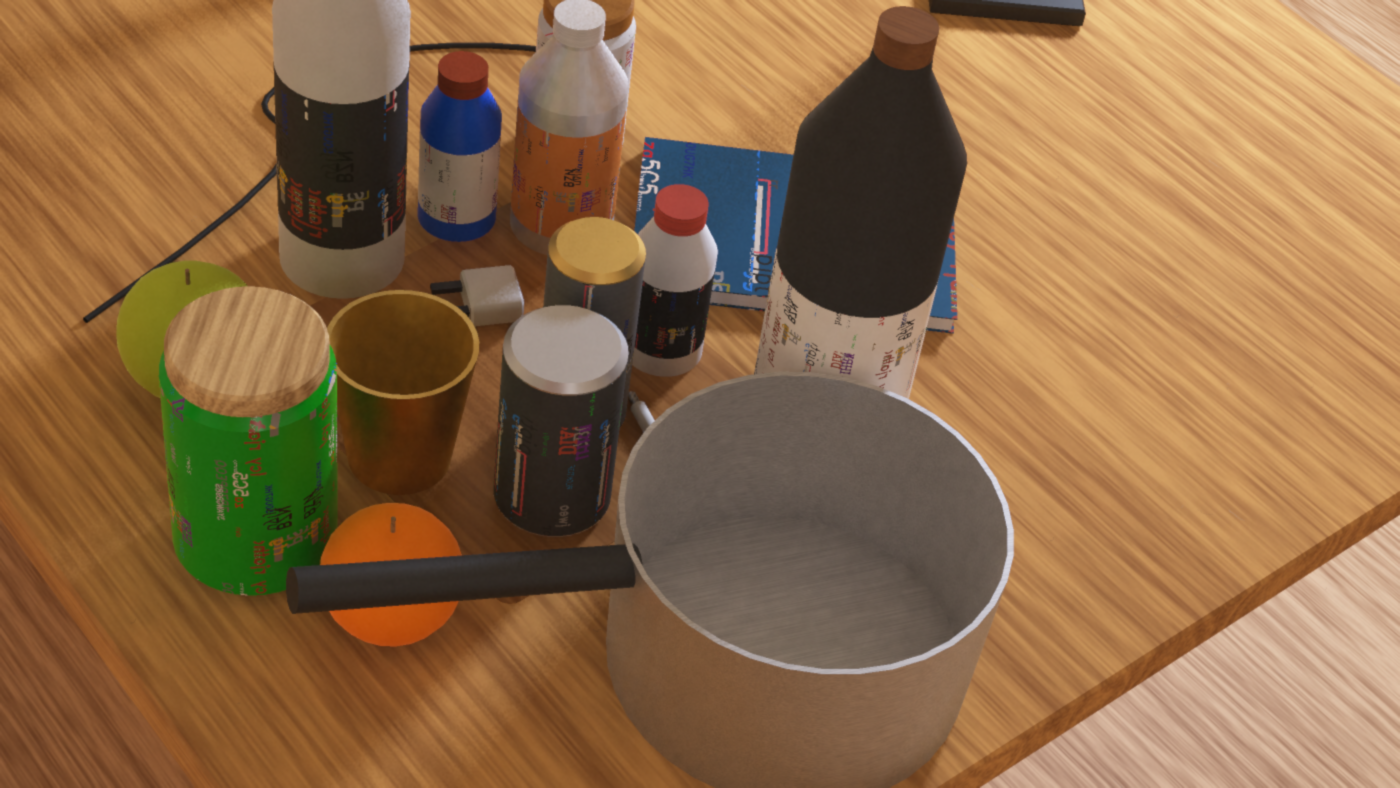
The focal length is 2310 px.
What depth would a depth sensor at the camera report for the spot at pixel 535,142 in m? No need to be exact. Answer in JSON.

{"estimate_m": 1.4}

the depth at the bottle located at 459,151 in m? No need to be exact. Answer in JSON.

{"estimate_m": 1.4}

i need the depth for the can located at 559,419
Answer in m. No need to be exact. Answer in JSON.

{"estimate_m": 1.2}

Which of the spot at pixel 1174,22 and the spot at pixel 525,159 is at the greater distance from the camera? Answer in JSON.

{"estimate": "spot at pixel 1174,22"}

